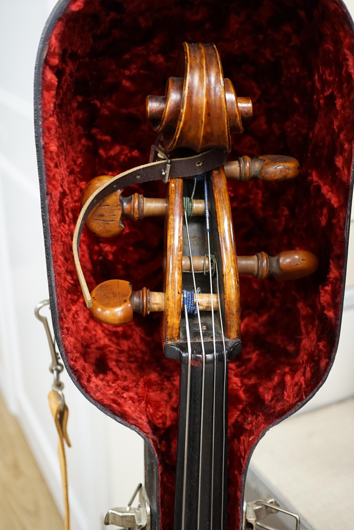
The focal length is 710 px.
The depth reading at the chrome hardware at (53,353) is fifty-four centimetres.
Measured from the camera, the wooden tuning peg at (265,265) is forty-seven centimetres away.
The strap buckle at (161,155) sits forty-six centimetres from the camera.
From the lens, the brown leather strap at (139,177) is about forty-six centimetres away.
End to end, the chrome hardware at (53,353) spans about eight centimetres.
